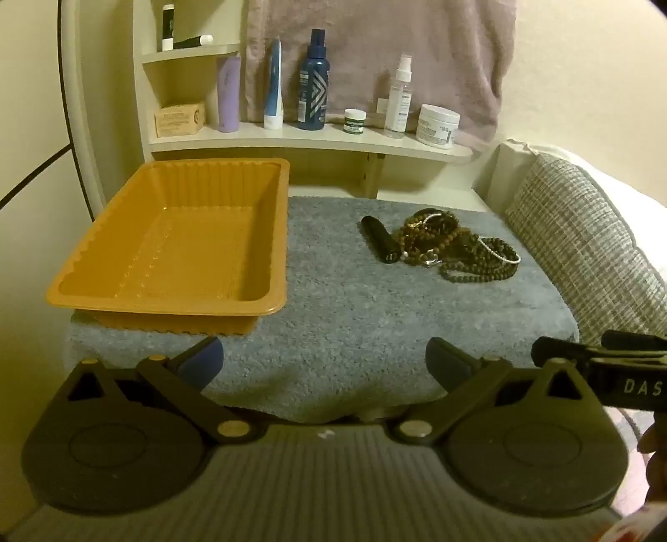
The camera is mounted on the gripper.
From the camera's viewpoint, the farther of the point at x=375, y=191 and the point at x=258, y=351 is the point at x=375, y=191.
Of the two, the point at x=294, y=112 and the point at x=328, y=173, the one nearest the camera is the point at x=294, y=112.
The z-distance from the camera to the point at x=161, y=76 is 34.8 centimeters.
The depth of the point at x=360, y=227 is 40.0 centimeters.
The distance from the camera to the point at x=300, y=218 comes out to 40.0 centimeters.
The 3D distance between the point at x=294, y=112 and the point at x=258, y=351 comes to 34.7 centimeters.
